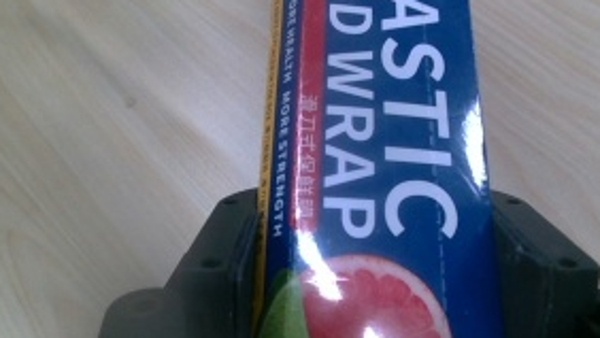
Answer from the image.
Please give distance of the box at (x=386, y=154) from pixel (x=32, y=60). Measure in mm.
It's about 247 mm.
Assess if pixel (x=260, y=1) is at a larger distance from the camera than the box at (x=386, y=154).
Yes.
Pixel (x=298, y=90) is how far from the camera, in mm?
Somewhere near 84 mm.
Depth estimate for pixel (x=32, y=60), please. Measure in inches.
Depth: 10.3 in.
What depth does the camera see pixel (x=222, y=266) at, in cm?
Estimated at 7.0 cm.
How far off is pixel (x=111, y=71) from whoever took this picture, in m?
Roughly 0.251 m from the viewpoint.
